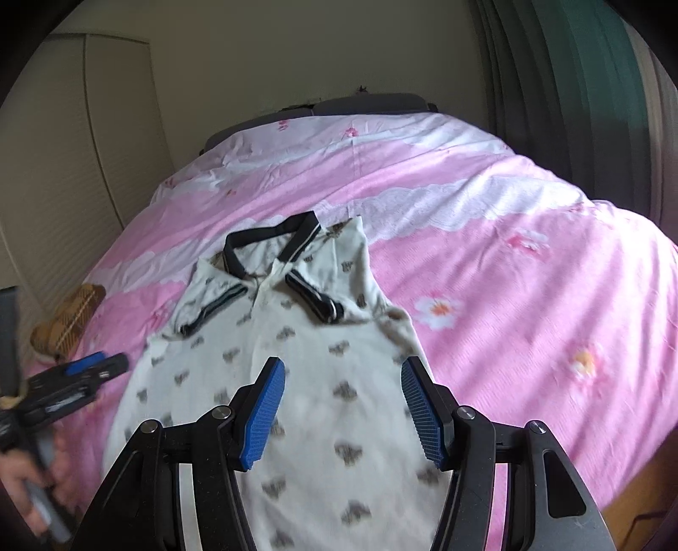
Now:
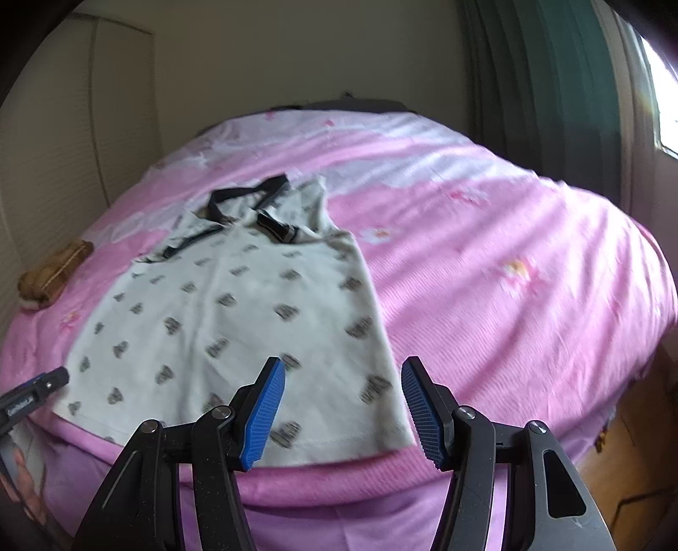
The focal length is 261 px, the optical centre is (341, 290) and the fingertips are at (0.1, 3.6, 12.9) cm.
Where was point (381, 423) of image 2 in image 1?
out of view
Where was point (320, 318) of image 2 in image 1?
[387, 459]
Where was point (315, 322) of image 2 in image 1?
[381, 464]
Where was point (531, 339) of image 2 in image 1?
[587, 458]
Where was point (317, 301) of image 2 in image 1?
[382, 438]
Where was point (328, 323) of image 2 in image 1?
[397, 464]
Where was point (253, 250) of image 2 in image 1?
[290, 337]
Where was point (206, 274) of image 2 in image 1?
[239, 380]
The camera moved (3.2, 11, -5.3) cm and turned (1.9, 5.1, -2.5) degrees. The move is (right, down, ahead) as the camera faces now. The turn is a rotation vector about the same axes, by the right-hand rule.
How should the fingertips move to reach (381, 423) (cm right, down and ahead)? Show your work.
In image 1: out of view, so can't triangulate
Depth ≈ 14.9 cm
Right of the camera ≈ 2.5 cm
Down from the camera ≈ 8.4 cm
Offset = (right, down, depth) - fingertips = (2.5, 8.4, 14.9) - (0.1, 3.6, 12.9) = (2.4, 4.8, 2.0) cm
Between the fingers? no
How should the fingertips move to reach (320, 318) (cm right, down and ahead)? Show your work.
In image 1: (387, 459)
Lens distortion: too large to triangulate
Depth ≈ 21.3 cm
Right of the camera = (x - centre x) × depth / focal length = (320 - 341) × 21.3 / 261 = -1.7 cm
Down from the camera = (y - centre y) × depth / focal length = (318 - 290) × 21.3 / 261 = 2.3 cm
Offset = (right, down, depth) - fingertips = (-1.7, 2.3, 21.3) - (0.1, 3.6, 12.9) = (-1.8, -1.3, 8.4) cm
Between the fingers? no
